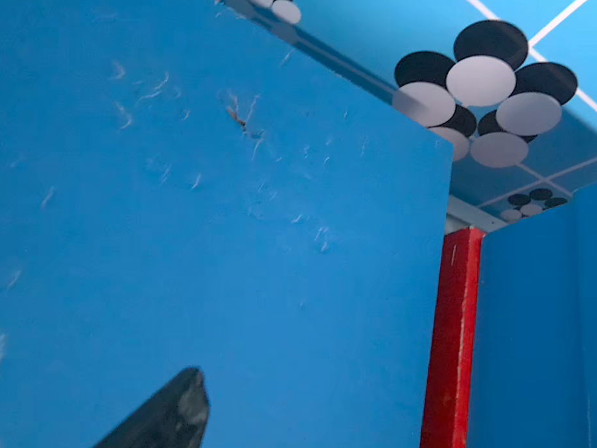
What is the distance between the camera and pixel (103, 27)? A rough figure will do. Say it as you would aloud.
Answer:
Twenty-two centimetres
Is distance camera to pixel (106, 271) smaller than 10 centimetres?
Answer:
No
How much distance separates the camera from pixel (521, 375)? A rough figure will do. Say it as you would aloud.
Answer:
Twenty-one centimetres
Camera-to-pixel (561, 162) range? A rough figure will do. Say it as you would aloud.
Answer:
Thirty-six centimetres
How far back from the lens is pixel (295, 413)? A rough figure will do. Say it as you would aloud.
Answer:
Twenty-one centimetres
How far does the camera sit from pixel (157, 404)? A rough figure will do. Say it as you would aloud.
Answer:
Ten centimetres
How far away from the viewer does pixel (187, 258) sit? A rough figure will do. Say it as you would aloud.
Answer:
Twenty-one centimetres
